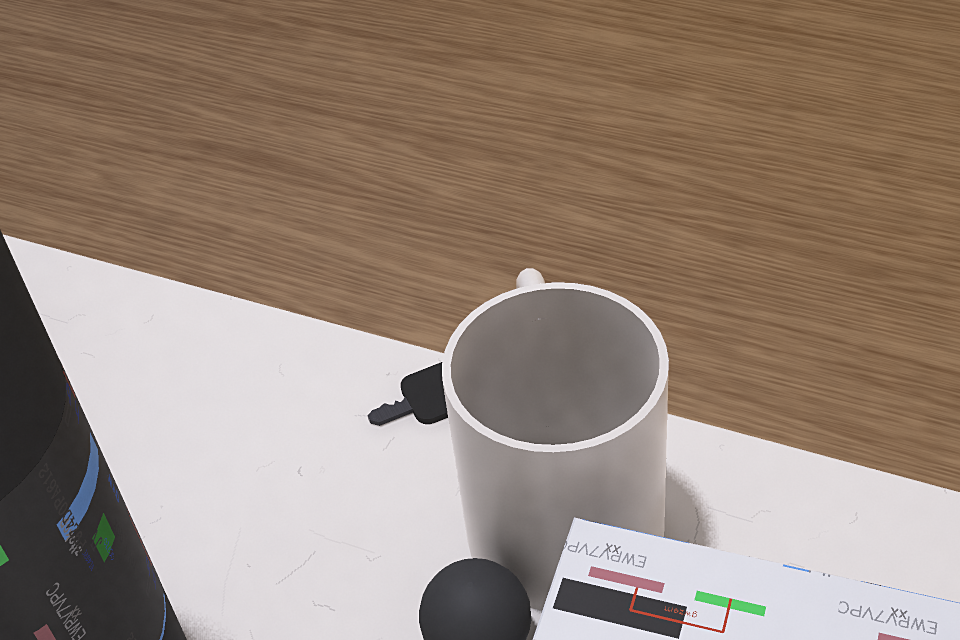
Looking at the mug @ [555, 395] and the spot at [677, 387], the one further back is the spot at [677, 387].
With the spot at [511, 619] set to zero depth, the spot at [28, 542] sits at -8.8 cm.
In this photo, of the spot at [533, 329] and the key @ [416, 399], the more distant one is the key @ [416, 399].
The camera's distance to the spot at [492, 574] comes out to 47.5 cm.
